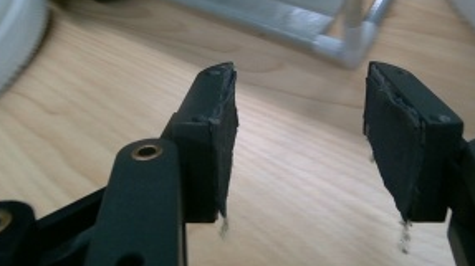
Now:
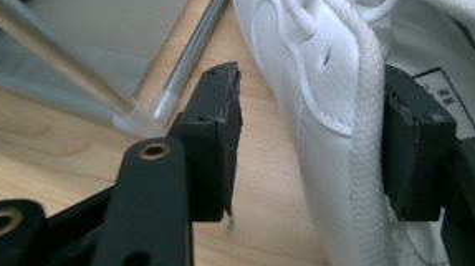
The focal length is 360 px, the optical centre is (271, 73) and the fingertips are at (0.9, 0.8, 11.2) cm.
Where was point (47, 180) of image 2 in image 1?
[242, 91]
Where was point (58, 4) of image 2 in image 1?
out of view
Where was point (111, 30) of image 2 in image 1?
out of view
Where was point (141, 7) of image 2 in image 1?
out of view
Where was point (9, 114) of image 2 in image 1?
[198, 32]
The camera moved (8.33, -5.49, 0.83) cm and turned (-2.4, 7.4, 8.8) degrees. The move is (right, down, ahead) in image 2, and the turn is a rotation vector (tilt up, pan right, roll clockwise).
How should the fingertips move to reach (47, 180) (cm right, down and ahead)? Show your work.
In image 1: (242, 91)
Lens distortion: small
Without the rotation = (242, 91) rotated by (2.4, -7.4, -8.8) degrees = (197, 84)
Shift in x = 197 - 47 = 150 px
Pixels from centre = 197 - 271 = -74 px
Depth = (focal length * move right - pixels from centre * move ahead) / shift = (360 * 8.33 - (-74) * 0.83) / 150 = (2998.8 - (-61.42)) / 150 = 3060.22 / 150 = 20.4 cm
Right of the camera: about -12.8 cm
Down from the camera: about 6.2 cm
From the fingertips = (right, down, depth) - fingertips = (-12.8, 6.2, 20.4) - (0.9, 0.8, 11.2) = (-13.7, 5.4, 9.2) cm
Would closing now pinch that exact spot? no
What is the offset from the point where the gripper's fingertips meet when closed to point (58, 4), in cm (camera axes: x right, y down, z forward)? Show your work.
In image 1: out of view, so can't triangulate
Depth: about 26.7 cm
Right of the camera = (x - centre x) * depth / focal length = (58 - 271) * 26.7 / 360 = -15.8 cm
Down from the camera = (y - centre y) * depth / focal length = (4 - 73) * 26.7 / 360 = -5.1 cm
From the fingertips = (right, down, depth) - fingertips = (-15.8, -5.1, 26.7) - (0.9, 0.8, 11.2) = (-16.7, -5.9, 15.5) cm
Would closing now pinch that exact spot? no
